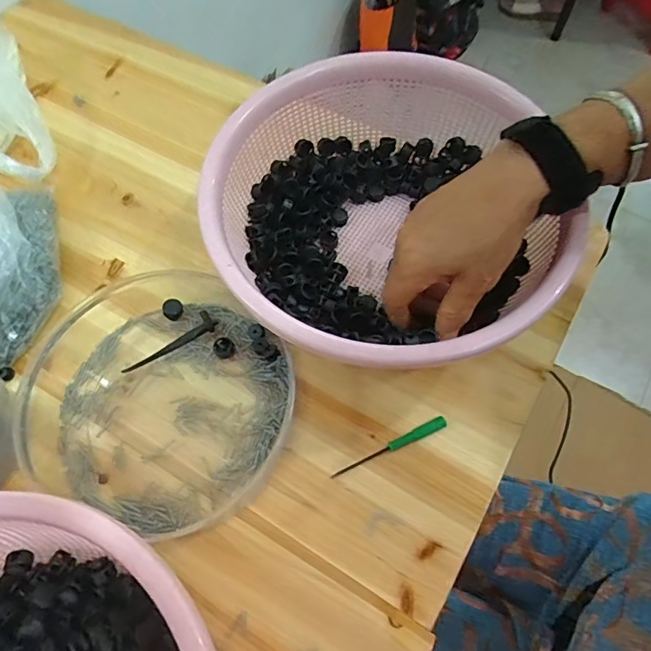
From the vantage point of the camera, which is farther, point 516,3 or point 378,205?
point 516,3

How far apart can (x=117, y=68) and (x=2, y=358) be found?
37.8 centimetres

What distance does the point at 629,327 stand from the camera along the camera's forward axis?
1217 mm

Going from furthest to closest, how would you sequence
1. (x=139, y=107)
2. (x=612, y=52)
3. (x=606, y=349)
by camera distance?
(x=612, y=52)
(x=606, y=349)
(x=139, y=107)

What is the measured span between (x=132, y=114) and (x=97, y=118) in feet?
0.13

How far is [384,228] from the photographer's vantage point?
0.46 meters

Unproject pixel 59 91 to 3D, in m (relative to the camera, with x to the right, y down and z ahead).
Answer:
(-0.310, -0.274, 0.558)

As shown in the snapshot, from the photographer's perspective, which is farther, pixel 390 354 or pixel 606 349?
pixel 606 349

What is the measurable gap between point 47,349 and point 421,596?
0.36m

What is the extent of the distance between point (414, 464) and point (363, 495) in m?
0.05

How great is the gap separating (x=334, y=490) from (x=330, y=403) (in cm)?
6.9

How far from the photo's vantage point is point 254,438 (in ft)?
1.22

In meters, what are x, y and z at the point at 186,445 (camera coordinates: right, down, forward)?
(-0.111, 0.096, 0.382)

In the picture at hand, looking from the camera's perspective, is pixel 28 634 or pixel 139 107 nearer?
pixel 28 634

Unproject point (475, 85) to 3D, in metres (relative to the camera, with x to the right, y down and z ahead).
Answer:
(0.124, -0.198, 0.394)

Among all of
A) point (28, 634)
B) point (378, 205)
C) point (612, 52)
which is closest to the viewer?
point (28, 634)

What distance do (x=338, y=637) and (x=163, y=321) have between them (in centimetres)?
28.3

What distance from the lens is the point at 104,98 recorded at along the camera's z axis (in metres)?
0.55

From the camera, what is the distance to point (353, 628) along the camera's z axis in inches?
12.93

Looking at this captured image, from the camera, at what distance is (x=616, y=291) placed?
1.21 meters

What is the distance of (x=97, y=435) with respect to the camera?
15.24 inches

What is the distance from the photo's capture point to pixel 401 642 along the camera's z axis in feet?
1.06

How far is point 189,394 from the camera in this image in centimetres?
39.5
